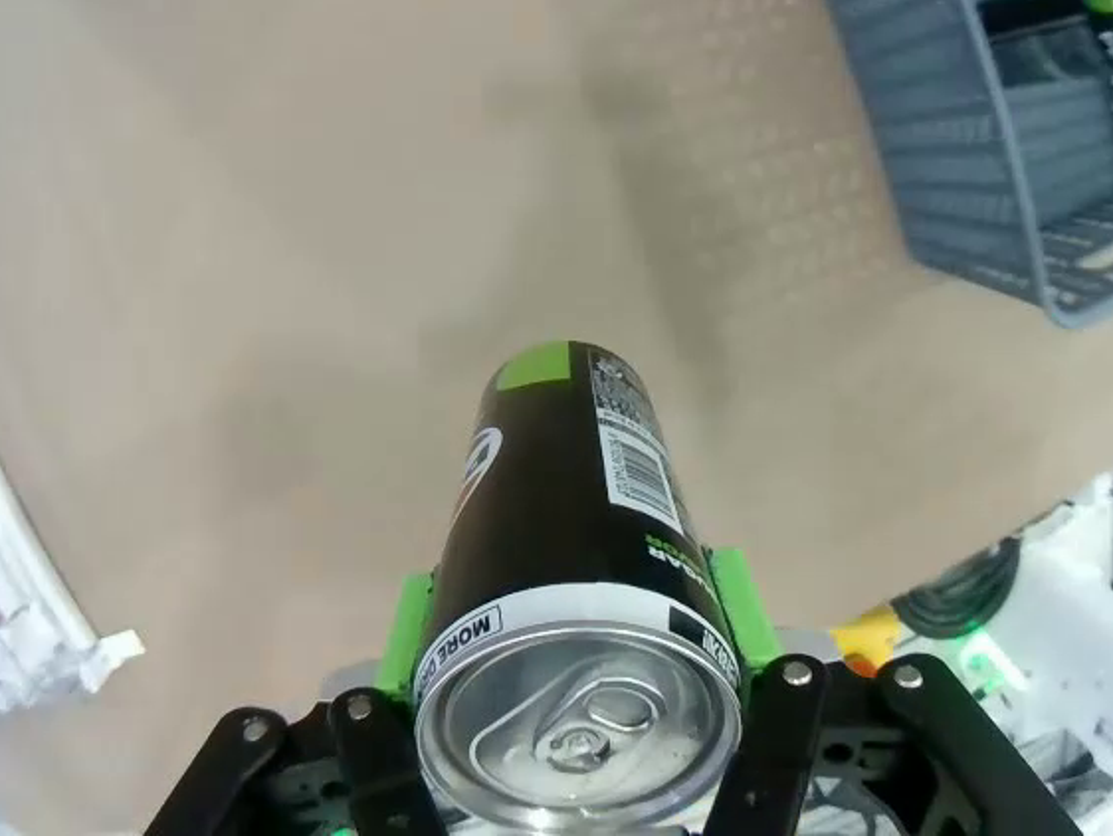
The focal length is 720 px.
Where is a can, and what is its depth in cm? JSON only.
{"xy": [577, 676], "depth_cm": 10.6}
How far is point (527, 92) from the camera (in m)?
0.33
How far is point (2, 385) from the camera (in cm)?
34.0
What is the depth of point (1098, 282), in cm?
26.1
